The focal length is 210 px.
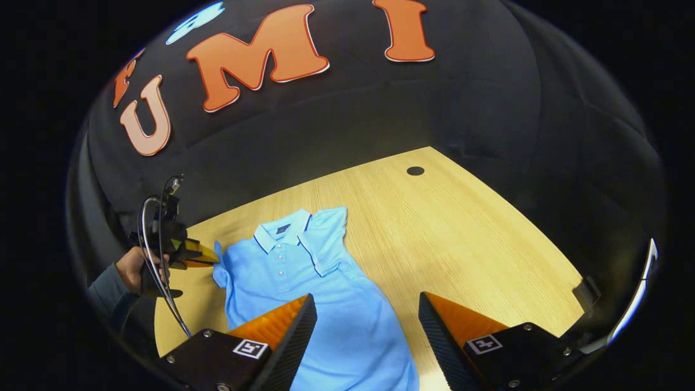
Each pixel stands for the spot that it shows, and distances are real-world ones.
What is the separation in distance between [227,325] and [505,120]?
1.057 meters

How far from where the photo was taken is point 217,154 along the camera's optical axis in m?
0.515

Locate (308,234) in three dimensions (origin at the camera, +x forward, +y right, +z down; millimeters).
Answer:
(451, -90, 99)

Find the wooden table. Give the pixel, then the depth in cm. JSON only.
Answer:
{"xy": [474, 245], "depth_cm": 31.9}

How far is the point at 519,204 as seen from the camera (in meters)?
0.637

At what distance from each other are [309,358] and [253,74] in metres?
0.671

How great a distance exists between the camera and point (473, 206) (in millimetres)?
402

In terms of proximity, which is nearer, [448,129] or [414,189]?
[414,189]

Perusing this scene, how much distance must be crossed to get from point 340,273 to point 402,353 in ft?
0.635

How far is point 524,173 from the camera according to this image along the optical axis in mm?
557

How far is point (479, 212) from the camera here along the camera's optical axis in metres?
0.382

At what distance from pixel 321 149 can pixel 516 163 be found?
710 millimetres

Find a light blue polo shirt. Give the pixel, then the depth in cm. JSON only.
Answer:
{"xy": [335, 320], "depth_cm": 26.6}

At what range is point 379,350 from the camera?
0.675 feet

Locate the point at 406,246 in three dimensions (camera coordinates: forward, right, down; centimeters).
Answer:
(36.6, 11.3, 11.1)

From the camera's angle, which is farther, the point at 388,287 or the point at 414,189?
the point at 414,189

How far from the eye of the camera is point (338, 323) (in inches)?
10.27

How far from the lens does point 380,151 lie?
26.07 inches

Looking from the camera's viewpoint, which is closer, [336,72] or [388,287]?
[388,287]
